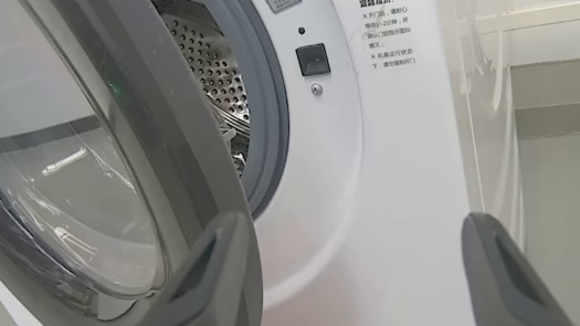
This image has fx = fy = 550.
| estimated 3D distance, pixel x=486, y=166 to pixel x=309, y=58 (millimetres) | 164 |
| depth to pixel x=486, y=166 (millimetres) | 409 |
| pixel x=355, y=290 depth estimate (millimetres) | 432 |
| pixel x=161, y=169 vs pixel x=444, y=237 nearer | pixel x=161, y=169 |
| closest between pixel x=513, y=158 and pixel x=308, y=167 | pixel x=308, y=167 |
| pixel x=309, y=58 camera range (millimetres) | 366 |
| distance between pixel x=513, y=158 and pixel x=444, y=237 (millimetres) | 294 |
